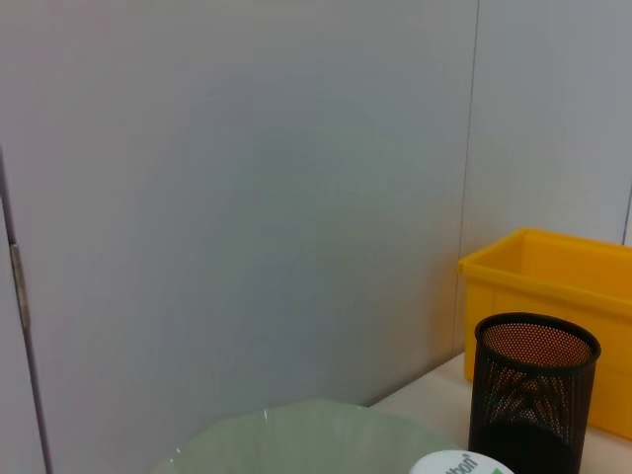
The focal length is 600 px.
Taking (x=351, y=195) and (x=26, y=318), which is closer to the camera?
(x=26, y=318)

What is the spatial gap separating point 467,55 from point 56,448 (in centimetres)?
43.1

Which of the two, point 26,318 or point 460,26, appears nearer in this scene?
point 26,318

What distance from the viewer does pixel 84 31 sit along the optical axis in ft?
0.984

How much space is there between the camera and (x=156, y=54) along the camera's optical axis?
0.328 metres

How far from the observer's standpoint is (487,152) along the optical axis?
57.8cm

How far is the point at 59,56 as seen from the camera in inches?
11.59

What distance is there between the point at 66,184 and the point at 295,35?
174mm

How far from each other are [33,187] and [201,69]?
0.375ft

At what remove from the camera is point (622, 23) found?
716mm

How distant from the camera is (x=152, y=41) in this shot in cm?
32.5

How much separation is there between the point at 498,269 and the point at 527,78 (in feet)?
0.628

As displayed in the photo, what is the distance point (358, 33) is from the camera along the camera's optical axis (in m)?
0.427

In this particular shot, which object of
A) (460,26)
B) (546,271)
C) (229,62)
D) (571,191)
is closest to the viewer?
(229,62)

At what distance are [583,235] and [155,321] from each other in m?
0.601

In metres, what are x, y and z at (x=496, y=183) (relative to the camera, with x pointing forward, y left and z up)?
(0.602, -0.186, 0.056)

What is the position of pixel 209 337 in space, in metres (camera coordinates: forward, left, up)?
(0.396, 0.066, -0.064)

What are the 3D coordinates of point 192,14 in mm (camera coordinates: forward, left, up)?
(337, 65, 125)

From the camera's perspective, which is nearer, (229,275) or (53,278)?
(53,278)

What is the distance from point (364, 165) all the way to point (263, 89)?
115mm

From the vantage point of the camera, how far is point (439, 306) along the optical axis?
1.906 ft

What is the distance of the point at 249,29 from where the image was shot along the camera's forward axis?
364 millimetres

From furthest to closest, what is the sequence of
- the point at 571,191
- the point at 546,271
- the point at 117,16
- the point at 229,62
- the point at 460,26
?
1. the point at 571,191
2. the point at 546,271
3. the point at 460,26
4. the point at 229,62
5. the point at 117,16
